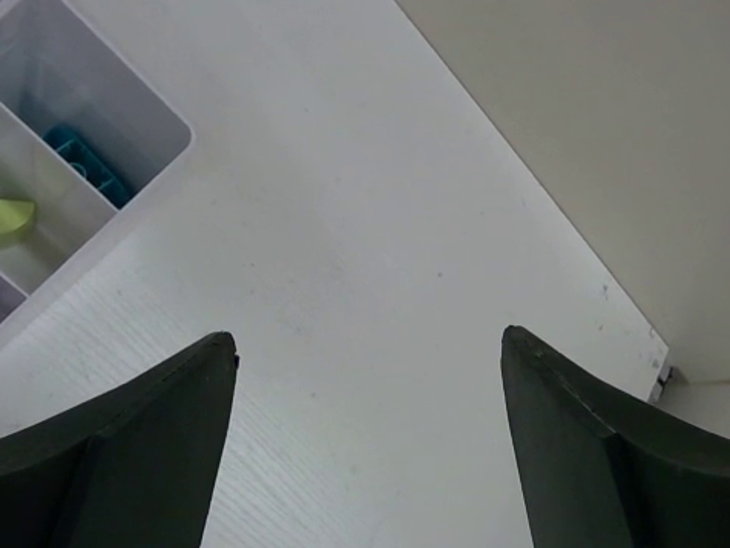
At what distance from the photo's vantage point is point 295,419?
421mm

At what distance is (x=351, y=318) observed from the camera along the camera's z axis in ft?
1.512

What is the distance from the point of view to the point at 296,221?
18.01 inches

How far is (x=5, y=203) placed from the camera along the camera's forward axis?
1.087 ft

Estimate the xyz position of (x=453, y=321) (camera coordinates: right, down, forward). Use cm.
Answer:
(7.4, 4.0, 50.7)

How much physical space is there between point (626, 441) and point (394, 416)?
392mm

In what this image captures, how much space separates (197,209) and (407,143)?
0.198m

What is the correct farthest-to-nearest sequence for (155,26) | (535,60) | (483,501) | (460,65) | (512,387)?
(460,65) > (535,60) > (483,501) > (155,26) > (512,387)

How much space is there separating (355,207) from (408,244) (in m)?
0.055

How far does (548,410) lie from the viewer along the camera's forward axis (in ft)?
0.344

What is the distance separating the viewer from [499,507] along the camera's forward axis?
19.15 inches

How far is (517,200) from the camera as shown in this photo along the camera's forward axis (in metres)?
0.579

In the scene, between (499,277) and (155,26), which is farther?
(499,277)

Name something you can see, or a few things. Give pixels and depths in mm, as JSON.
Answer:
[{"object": "cyan brick", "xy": [88, 158], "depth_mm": 351}, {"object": "tray", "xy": [128, 207], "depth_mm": 285}]

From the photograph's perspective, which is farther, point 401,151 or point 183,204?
point 401,151

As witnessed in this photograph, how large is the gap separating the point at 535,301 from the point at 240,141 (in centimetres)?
30.2

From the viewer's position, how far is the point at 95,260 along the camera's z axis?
0.380 meters

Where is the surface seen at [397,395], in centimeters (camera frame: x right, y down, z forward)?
(2.6, 9.3, 46.5)
